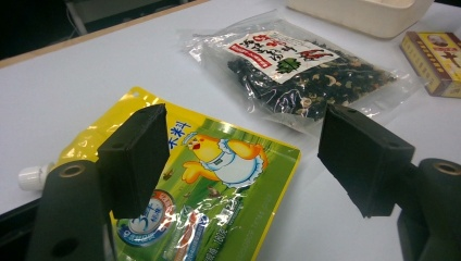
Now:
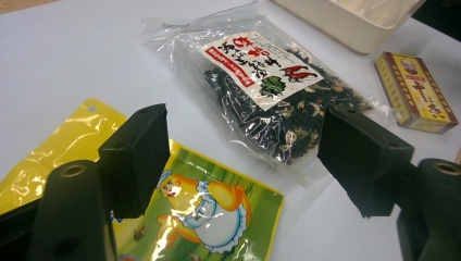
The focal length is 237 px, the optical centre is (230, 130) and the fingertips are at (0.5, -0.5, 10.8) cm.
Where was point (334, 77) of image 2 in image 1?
[352, 57]
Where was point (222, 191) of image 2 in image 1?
[241, 147]
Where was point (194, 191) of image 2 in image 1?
[215, 146]
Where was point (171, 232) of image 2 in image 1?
[194, 173]
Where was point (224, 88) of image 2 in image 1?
[244, 70]
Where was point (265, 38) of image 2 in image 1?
[283, 34]
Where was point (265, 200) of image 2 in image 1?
[283, 155]
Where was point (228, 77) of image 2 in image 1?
[248, 62]
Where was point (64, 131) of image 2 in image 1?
[116, 109]
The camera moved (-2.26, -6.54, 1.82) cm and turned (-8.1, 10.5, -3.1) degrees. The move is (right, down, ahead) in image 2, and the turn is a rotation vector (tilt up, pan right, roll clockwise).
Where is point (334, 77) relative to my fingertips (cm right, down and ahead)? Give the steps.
Match in image 1: (352, 57)
Lens distortion: small
With the camera's turn undone = (352, 57) rotated by (8.1, -10.5, 3.1) degrees = (310, 31)
Parallax in y = 31 − 77 = -46 px
Pixels from centre = 31 − 130 = -99 px
Depth = (focal length × move down − pixels from centre × move ahead) / parallax = (237 × (-6.54) − (-99) × 1.82) / (-46) = (-1549.98 − (-180.18)) / (-46) = -1369.8 / (-46) = 29.8 cm
Right of the camera = (x − centre x) × depth / focal length = (334 − 230) × 29.8 / 237 = 13.1 cm
Down from the camera = (y − centre y) × depth / focal length = (77 − 130) × 29.8 / 237 = -6.7 cm
Offset = (right, down, depth) − fingertips = (13.1, -6.7, 29.8) − (0.5, -0.5, 10.8) = (12.6, -6.2, 19.0) cm
Would the fingertips close on that exact spot? no
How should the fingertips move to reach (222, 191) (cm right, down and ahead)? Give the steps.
Match in image 1: (241, 147)
Lens distortion: small
With the camera's turn undone = (241, 147) rotated by (8.1, -10.5, 3.1) degrees = (197, 113)
Parallax in y = 113 − 191 = -78 px
Pixels from centre = 113 − 130 = -17 px
Depth = (focal length × move down − pixels from centre × move ahead) / parallax = (237 × (-6.54) − (-17) × 1.82) / (-78) = (-1549.98 − (-30.94)) / (-78) = -1519.04 / (-78) = 19.5 cm
Right of the camera = (x − centre x) × depth / focal length = (222 − 230) × 19.5 / 237 = -0.7 cm
Down from the camera = (y − centre y) × depth / focal length = (191 − 130) × 19.5 / 237 = 5.0 cm
Offset = (right, down, depth) − fingertips = (-0.7, 5.0, 19.5) − (0.5, -0.5, 10.8) = (-1.2, 5.5, 8.7) cm
Would the fingertips close on that exact spot? no
